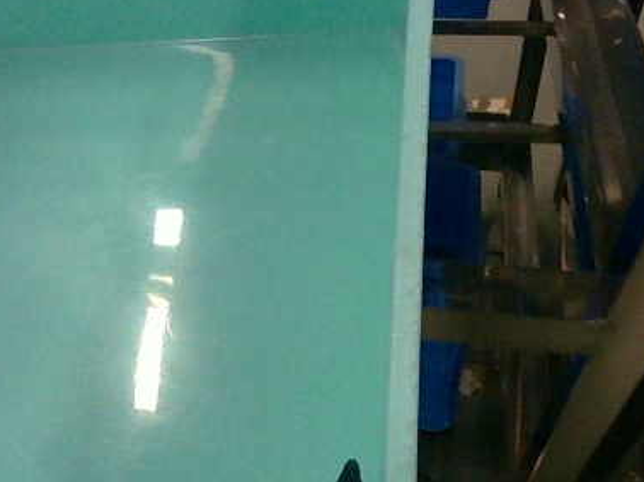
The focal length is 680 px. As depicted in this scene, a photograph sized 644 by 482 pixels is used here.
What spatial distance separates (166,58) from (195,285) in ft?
0.263

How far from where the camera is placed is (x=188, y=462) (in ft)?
0.564

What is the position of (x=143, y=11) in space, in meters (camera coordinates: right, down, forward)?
(-0.055, -0.071, 0.222)

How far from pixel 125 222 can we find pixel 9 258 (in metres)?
0.038

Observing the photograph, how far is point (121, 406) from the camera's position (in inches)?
7.18

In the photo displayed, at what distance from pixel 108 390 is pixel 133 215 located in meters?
0.054

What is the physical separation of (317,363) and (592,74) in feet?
1.698

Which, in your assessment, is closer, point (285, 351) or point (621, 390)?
point (285, 351)

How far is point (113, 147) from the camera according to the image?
22.0cm

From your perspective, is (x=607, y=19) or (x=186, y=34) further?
(x=607, y=19)

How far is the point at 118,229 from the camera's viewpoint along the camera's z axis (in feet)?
0.680

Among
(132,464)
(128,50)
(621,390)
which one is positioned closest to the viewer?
(132,464)

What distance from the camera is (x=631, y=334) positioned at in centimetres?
42.6

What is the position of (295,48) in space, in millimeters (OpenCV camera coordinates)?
(-8, -59, 220)

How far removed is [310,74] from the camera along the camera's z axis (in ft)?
0.709

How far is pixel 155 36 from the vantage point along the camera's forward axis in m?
0.230

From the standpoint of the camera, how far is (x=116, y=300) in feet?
0.646

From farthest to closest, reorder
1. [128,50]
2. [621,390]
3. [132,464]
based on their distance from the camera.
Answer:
[621,390] → [128,50] → [132,464]

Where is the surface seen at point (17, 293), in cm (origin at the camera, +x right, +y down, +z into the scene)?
(-9.1, 1.6, 20.4)

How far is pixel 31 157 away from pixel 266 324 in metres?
0.100

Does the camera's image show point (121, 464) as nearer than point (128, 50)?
Yes

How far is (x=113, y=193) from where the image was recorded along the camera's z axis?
8.38 inches

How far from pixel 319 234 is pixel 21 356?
9.3 cm
